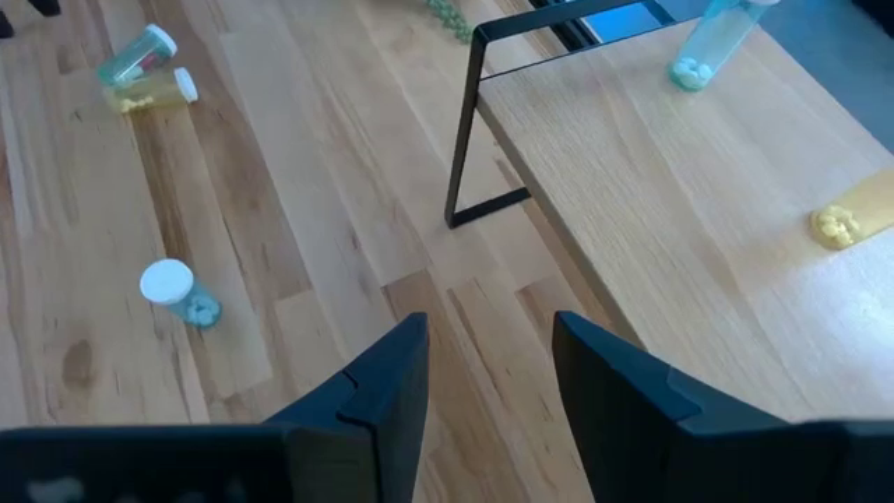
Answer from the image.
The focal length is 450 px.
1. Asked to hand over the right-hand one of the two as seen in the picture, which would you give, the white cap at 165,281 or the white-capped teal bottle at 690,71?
The white-capped teal bottle
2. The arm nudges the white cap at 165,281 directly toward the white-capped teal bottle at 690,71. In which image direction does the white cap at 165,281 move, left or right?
Right
